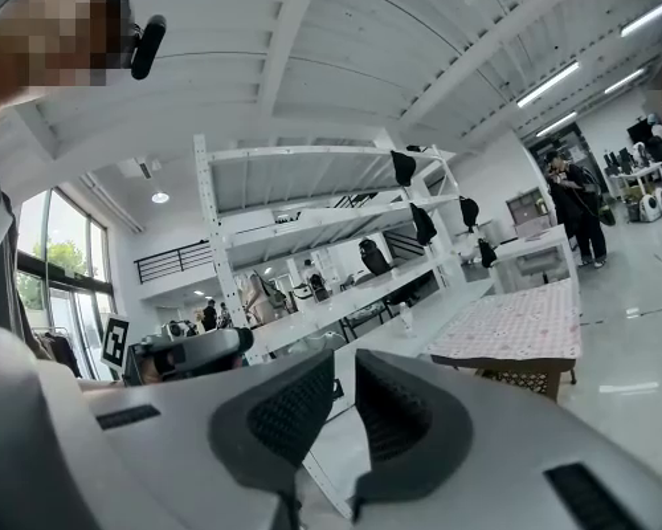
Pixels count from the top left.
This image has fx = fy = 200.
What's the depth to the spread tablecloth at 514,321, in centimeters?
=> Around 69.5 cm
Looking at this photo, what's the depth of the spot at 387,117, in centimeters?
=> Around 225.8 cm
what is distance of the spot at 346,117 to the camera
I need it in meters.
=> Around 1.913 m
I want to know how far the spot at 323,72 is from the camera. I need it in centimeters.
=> Around 136.5 cm
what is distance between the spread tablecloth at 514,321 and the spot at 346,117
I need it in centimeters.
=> Around 237.6 cm
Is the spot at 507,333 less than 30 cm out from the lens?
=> No
